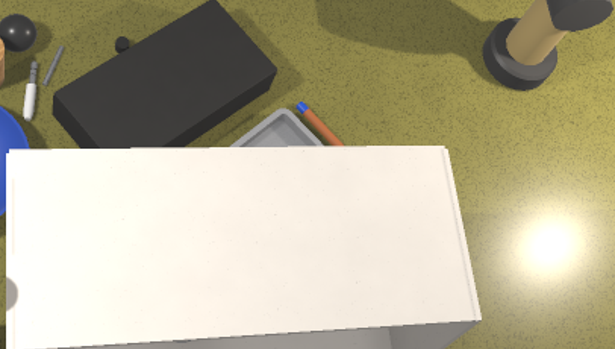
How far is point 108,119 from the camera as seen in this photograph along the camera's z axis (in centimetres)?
112.8

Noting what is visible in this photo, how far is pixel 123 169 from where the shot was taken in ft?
3.005

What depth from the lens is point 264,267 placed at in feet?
2.987

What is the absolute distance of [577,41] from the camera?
4.593ft

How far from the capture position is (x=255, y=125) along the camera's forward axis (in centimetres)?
122.7

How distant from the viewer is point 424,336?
1.057 metres

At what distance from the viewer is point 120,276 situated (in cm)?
87.6

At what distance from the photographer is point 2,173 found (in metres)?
1.120

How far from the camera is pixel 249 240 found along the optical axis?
0.917 m
